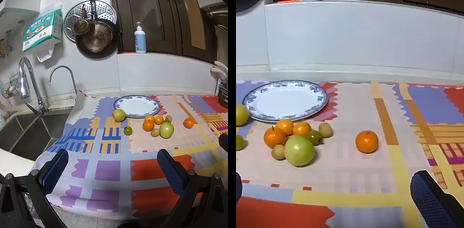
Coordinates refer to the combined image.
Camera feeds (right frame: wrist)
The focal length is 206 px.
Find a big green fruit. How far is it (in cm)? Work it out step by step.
Position in the image: (299, 150)
Edge pixels: (284, 148), (315, 153)
Size in pixels = sqrt((315 - 284)^2 + (153 - 148)^2) = 31 px
Real size: about 5.1 cm
Distance = focal length * real size / size in pixels = 206 * 5.1 / 31 = 33.9 cm
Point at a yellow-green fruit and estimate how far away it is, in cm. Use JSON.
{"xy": [237, 115], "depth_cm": 40.6}
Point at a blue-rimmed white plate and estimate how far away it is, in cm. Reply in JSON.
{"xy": [285, 100], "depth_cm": 52.6}
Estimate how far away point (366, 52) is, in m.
0.571
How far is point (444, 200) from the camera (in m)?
0.073
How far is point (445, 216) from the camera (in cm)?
6.7
